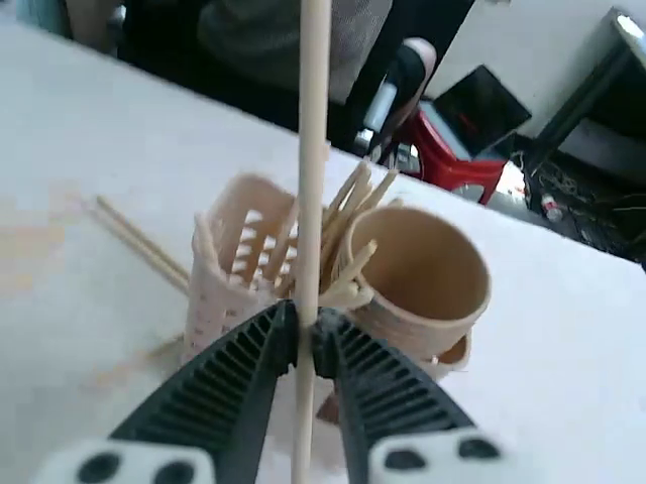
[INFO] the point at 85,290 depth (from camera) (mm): 337
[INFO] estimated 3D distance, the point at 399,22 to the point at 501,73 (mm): 1746
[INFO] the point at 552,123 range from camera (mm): 2201
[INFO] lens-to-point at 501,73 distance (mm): 2169
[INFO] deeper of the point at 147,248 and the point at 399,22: point at 399,22
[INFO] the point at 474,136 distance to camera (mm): 1343
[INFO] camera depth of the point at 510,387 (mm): 417
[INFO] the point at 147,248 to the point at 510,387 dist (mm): 342
